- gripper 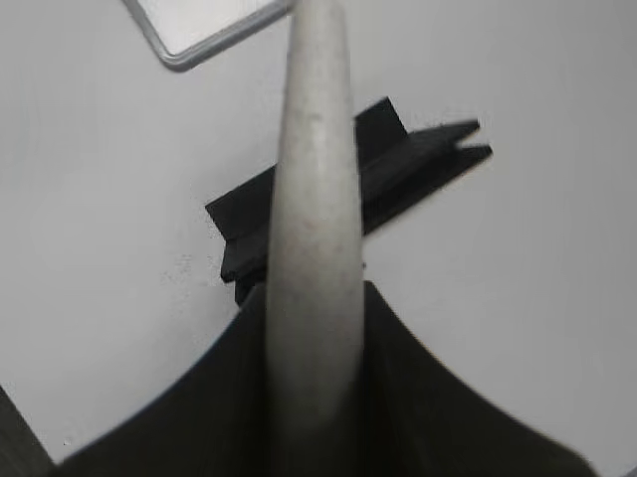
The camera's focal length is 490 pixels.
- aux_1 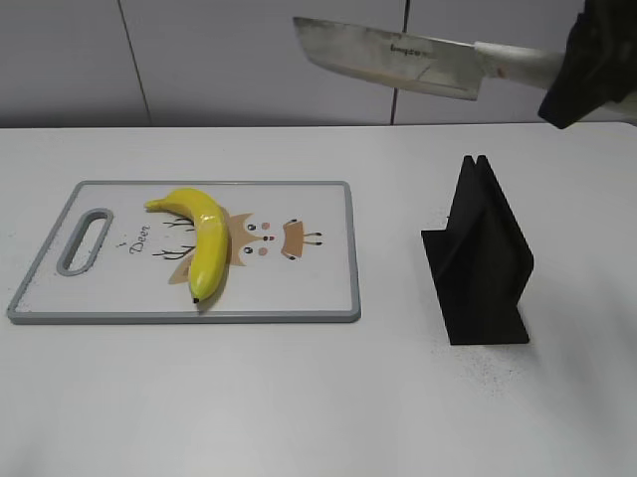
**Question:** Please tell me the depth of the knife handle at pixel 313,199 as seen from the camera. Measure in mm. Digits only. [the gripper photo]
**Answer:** 90

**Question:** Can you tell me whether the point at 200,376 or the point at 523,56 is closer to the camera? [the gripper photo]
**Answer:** point at 200,376

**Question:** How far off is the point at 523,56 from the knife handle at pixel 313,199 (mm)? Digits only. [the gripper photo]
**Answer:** 351

